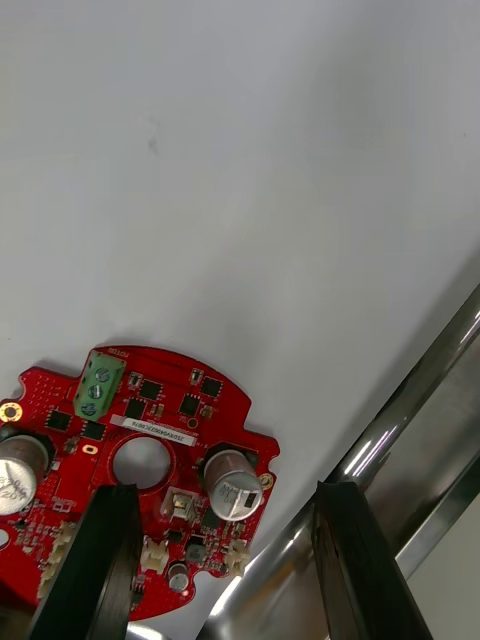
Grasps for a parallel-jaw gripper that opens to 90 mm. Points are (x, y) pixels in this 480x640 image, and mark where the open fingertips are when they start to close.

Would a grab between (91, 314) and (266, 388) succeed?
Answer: No

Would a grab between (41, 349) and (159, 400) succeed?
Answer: Yes

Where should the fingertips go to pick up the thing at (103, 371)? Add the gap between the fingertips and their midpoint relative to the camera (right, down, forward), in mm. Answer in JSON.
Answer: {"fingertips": [[44, 362], [154, 395]], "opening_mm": 33, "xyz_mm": [-38, 20, 115]}

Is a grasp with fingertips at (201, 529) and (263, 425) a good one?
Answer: Yes

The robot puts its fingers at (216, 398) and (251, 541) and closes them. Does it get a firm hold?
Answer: Yes

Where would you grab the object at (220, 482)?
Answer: [[171, 500], [280, 448]]

